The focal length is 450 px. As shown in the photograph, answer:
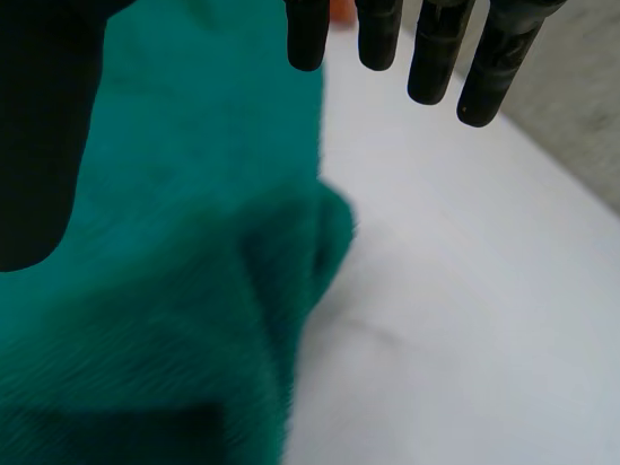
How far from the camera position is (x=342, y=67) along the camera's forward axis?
49.6cm

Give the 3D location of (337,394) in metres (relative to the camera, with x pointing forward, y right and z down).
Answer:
(0.234, 0.014, 0.085)

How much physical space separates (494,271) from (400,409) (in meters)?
0.176

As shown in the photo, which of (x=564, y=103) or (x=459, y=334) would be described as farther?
(x=564, y=103)

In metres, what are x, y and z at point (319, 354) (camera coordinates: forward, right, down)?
(0.244, 0.005, 0.067)

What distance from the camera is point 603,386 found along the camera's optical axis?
344 mm

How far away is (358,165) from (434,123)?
0.591ft

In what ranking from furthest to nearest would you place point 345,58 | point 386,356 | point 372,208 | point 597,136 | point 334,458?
point 597,136 → point 345,58 → point 372,208 → point 386,356 → point 334,458

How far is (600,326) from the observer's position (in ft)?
1.308

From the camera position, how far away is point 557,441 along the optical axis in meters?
0.285

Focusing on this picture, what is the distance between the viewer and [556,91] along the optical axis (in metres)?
0.617

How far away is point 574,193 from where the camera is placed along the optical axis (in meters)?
0.590

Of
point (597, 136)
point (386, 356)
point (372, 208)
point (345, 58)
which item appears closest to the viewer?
point (386, 356)

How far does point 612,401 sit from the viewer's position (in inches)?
13.27

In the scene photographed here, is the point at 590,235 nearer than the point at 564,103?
Yes

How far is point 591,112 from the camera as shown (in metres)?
0.599

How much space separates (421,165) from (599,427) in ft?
0.817

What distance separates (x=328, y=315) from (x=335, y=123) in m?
0.208

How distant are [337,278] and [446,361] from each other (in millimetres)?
86

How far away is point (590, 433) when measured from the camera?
11.95 inches

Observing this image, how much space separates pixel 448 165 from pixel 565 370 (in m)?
0.218

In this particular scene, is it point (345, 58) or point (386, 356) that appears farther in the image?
point (345, 58)

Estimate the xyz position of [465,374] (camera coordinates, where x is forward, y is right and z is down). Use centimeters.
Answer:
(28.6, 9.8, 8.9)
